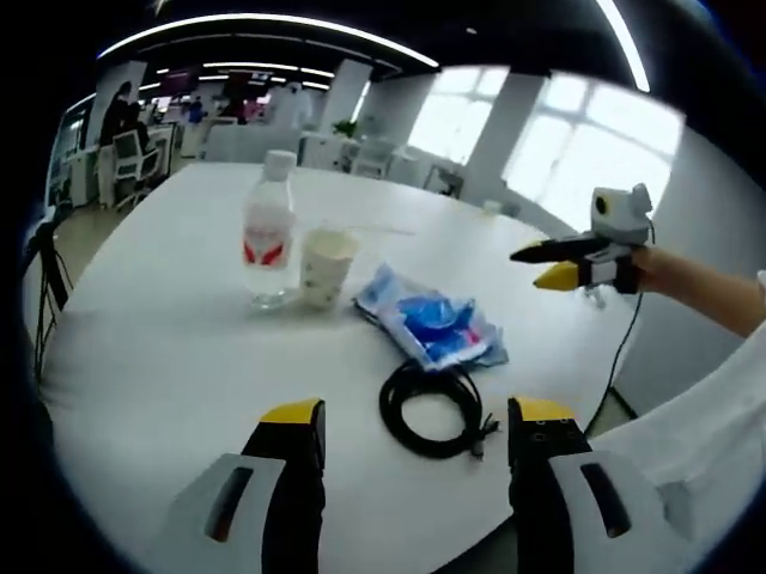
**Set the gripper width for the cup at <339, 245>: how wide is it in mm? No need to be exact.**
Probably around 54 mm.

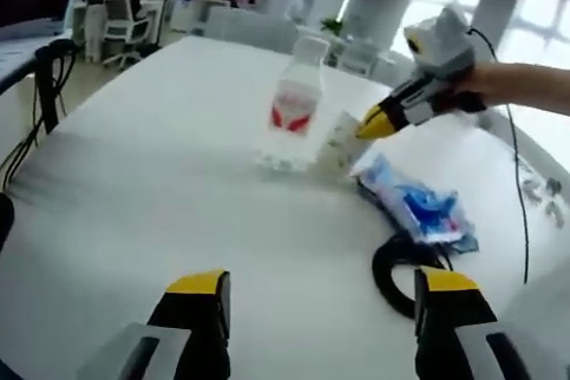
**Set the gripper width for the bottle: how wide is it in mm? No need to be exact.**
Probably around 53 mm.

